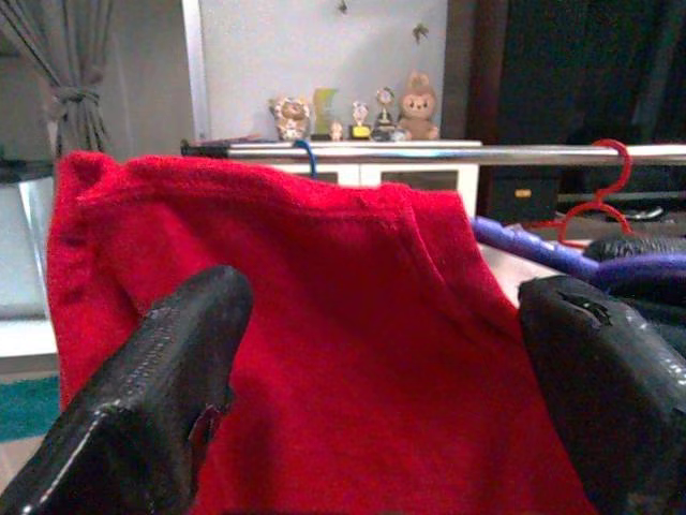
The distance between the lens and the spot at pixel (x=508, y=311) is 10 centimeters.
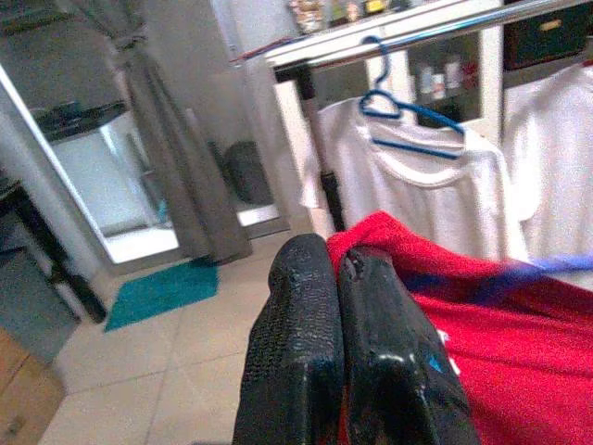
The distance between the lens and the spot at pixel (x=378, y=94) is 52 centimeters.
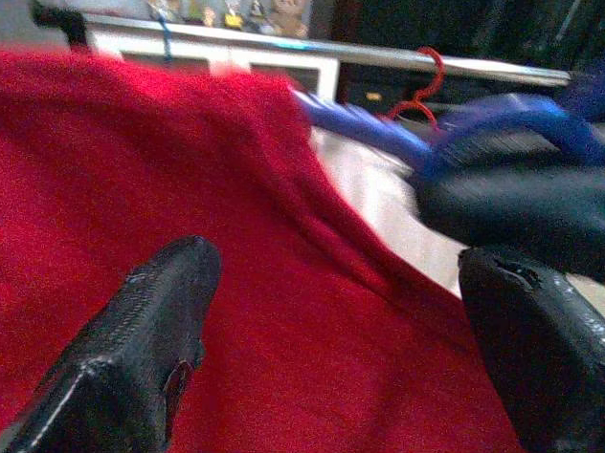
The distance between the lens and the spot at pixel (x=536, y=284) is 7 centimeters.
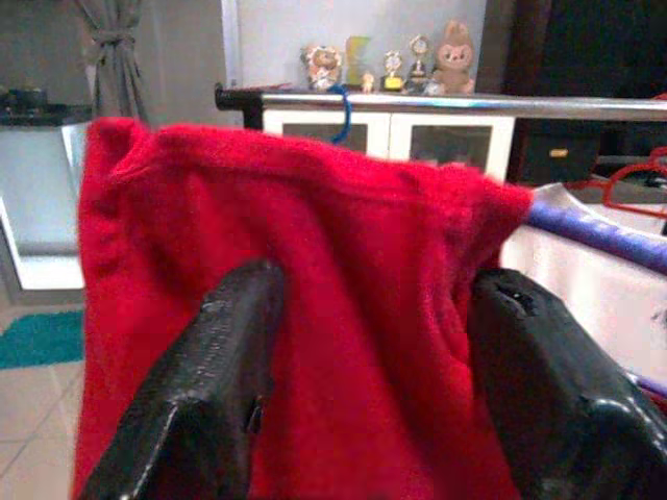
The distance between the lens and the spot at pixel (x=393, y=132) is 114 centimeters.
